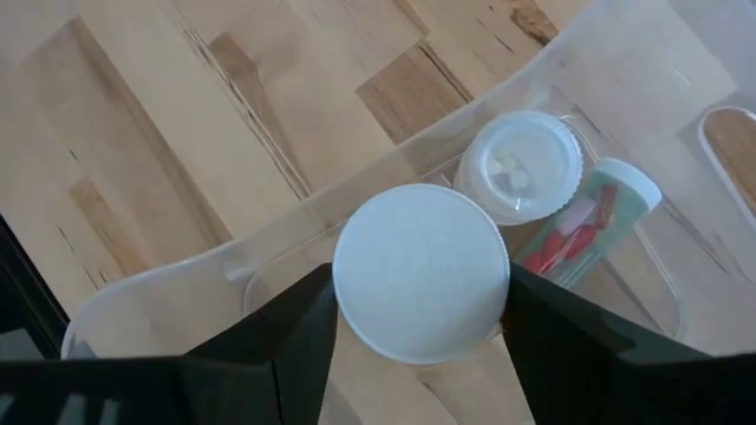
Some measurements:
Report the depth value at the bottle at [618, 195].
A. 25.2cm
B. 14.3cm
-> B
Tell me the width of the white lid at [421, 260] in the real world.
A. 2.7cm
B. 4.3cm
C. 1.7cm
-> B
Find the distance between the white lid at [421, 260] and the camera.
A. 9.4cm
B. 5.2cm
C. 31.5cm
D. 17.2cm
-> A
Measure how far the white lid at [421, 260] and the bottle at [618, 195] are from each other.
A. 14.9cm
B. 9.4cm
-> B
